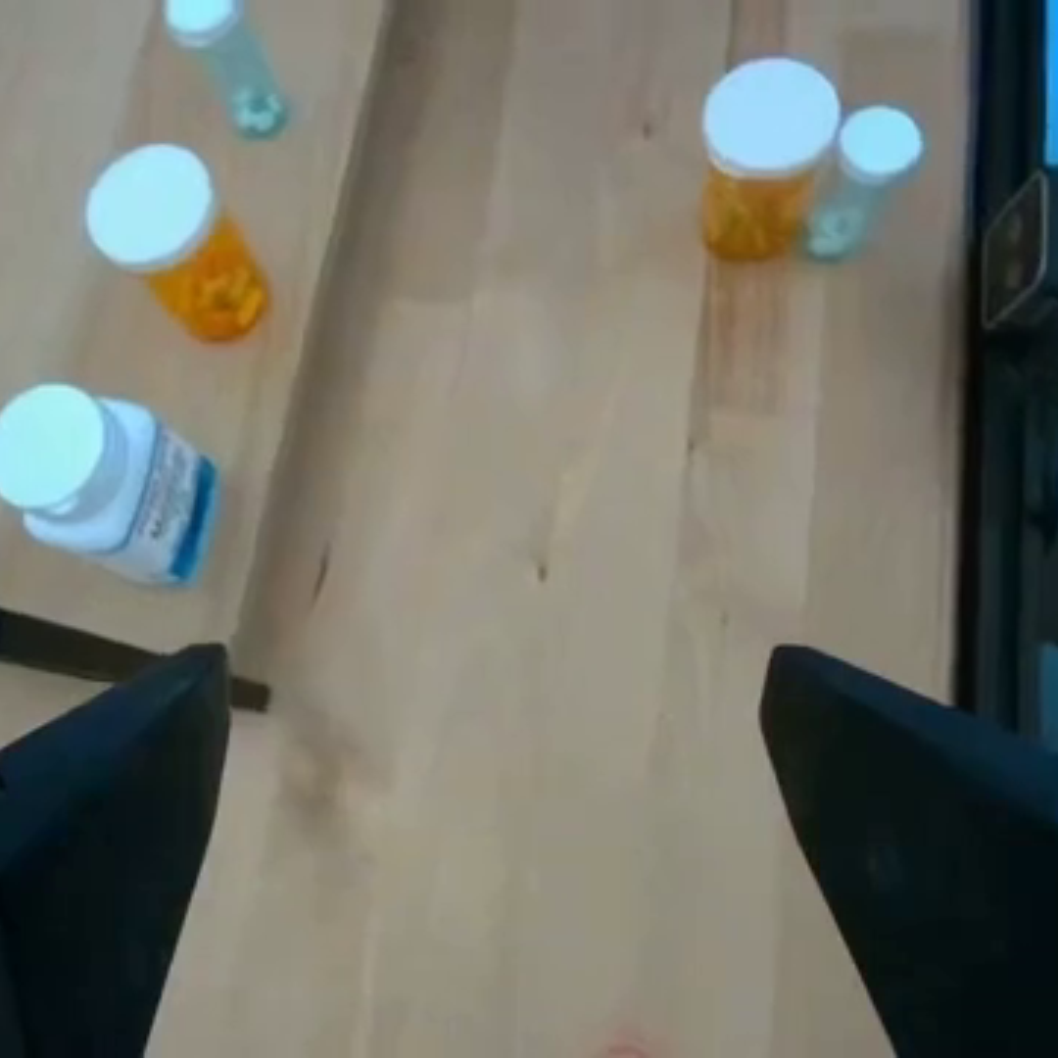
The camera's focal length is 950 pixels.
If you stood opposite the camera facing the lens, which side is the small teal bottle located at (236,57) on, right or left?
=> Right
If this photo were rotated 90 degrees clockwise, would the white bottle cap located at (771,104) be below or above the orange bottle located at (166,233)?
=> Below
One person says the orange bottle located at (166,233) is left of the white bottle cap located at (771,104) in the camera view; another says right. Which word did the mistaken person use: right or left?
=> Right
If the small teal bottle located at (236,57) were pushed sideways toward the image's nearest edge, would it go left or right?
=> Left
